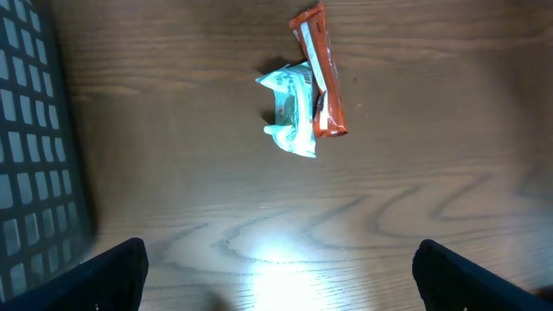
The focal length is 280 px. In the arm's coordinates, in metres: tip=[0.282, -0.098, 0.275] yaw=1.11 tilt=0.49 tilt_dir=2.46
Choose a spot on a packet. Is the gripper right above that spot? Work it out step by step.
Packet: pixel (289, 81)
Where the gripper would land: (252, 186)
Error right in the image ~ 0.041 m
Error up in the image ~ 0.130 m
Image right, in the arm's axes = (cos(yaw), sin(yaw)) = (cos(1.11), sin(1.11)) = (0.445, 0.896)
Image up, in the arm's axes = (-sin(yaw), cos(yaw)) = (-0.896, 0.445)
Move = error right * image right + error up * image up = 0.041 * (0.445, 0.896) + 0.130 * (-0.896, 0.445) = (-0.098, 0.095) m
New position = tip + move = (0.282, -0.098) + (-0.098, 0.095) = (0.184, -0.003) m
Distance to move = sqrt((-0.098)**2 + 0.095**2) = 0.136 m
Lined up (within 0.02 m)? 0.136 >= 0.02, so no
